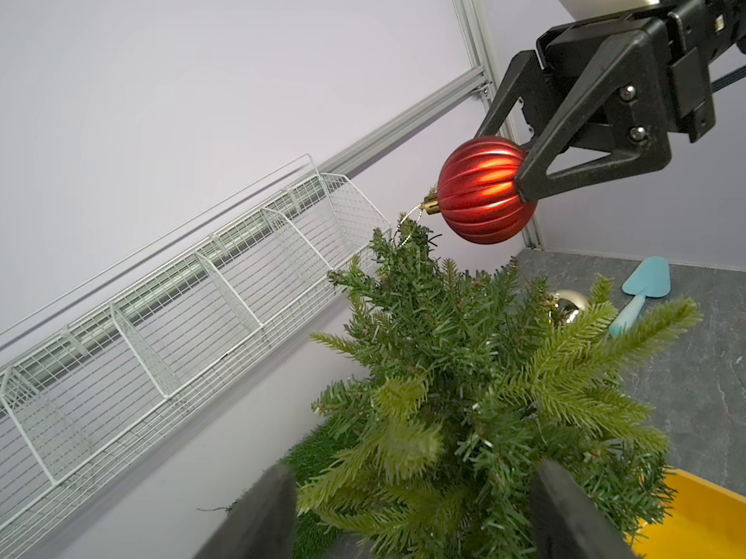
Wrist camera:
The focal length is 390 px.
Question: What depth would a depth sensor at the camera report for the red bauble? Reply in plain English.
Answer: The camera's distance to the red bauble comes out to 19.5cm.

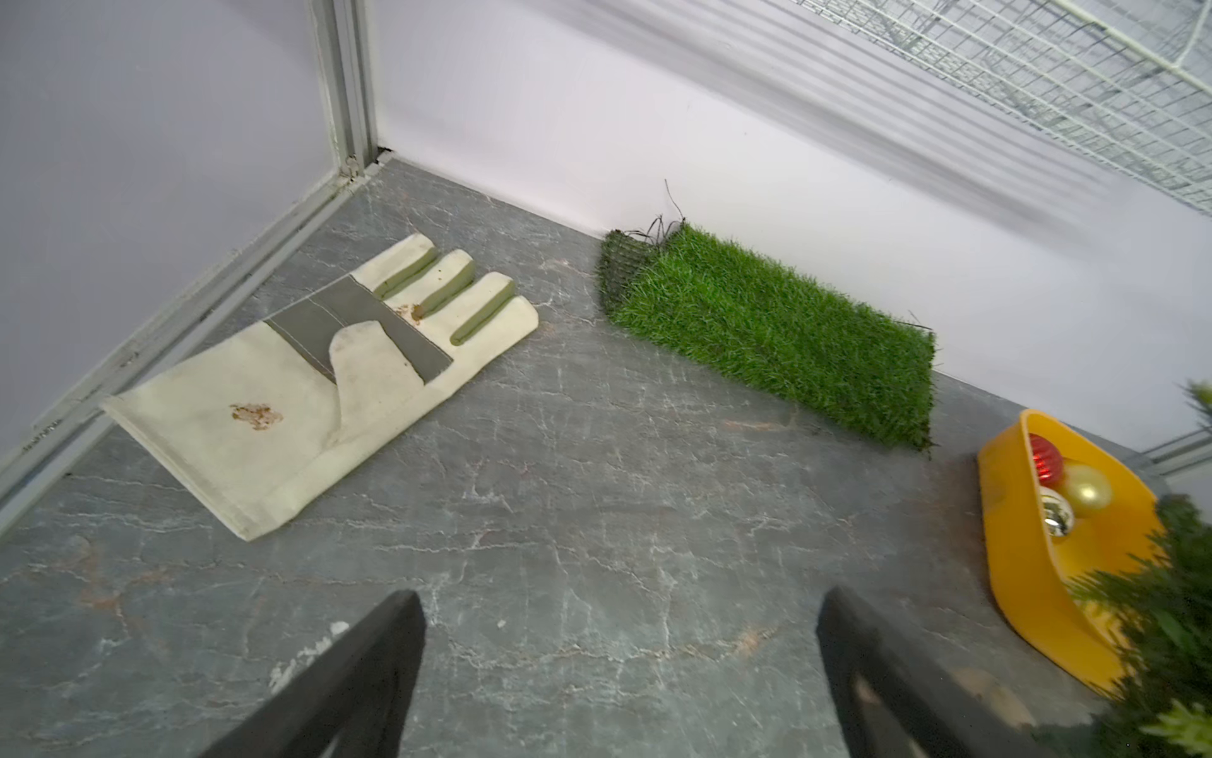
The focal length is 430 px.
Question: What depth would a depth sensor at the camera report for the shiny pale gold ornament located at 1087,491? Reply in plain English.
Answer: The camera's distance to the shiny pale gold ornament located at 1087,491 comes out to 46.0cm.

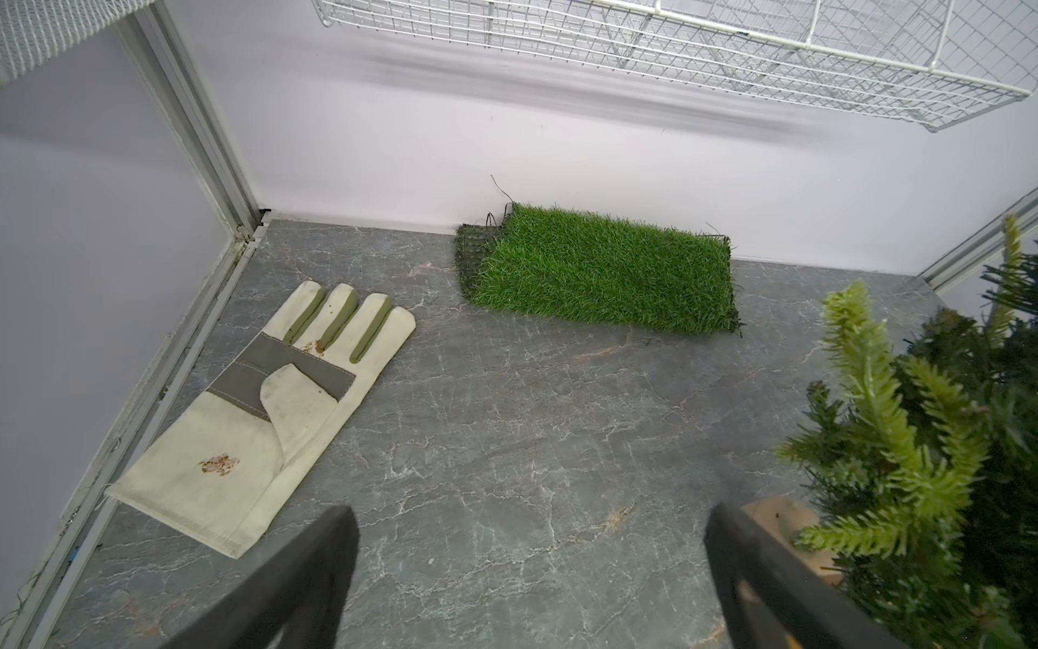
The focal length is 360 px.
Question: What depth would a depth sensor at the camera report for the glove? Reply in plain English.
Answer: The camera's distance to the glove comes out to 31.1cm.

